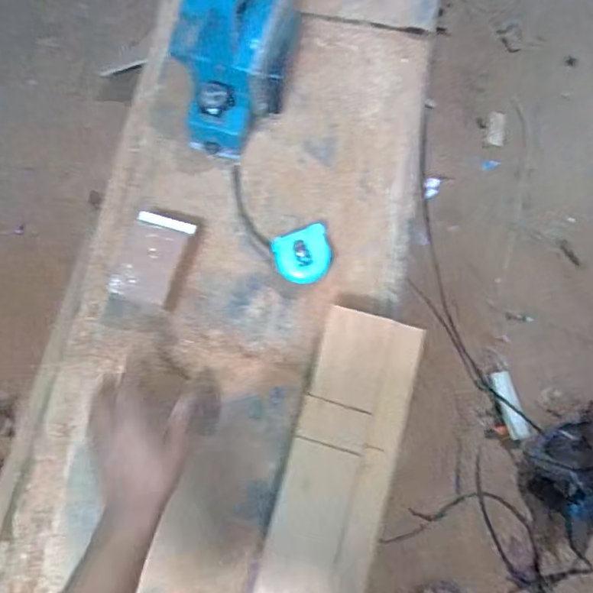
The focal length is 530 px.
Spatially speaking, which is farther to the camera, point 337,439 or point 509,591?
point 509,591

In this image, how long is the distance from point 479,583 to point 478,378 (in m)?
0.44

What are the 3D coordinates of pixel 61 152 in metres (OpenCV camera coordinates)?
(-0.733, -0.449, 1.660)

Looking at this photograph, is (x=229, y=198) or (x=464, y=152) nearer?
(x=229, y=198)

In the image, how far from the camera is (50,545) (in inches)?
24.42

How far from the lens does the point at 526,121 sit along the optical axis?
1431 millimetres

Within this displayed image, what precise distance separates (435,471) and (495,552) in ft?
0.68

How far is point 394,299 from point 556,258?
0.87 metres

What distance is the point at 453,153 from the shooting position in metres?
1.42

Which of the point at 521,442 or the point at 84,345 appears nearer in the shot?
the point at 84,345

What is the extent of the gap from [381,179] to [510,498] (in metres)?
0.86

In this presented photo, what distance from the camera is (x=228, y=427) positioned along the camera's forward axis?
641mm

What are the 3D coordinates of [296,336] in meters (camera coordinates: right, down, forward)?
(0.000, 0.050, 0.660)

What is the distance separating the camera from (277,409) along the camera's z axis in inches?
25.45

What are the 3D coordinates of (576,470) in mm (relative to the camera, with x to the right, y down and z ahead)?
(588, 365, 1118)

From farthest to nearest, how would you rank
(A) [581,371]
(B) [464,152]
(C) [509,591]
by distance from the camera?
1. (B) [464,152]
2. (A) [581,371]
3. (C) [509,591]

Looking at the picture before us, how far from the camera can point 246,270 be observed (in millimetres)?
673

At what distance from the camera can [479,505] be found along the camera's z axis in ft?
3.91

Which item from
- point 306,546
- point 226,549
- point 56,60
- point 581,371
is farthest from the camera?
point 56,60

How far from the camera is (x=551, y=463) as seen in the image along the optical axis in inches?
45.01

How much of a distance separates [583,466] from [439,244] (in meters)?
0.58

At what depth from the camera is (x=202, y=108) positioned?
66.1cm

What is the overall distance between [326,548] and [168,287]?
0.34 meters
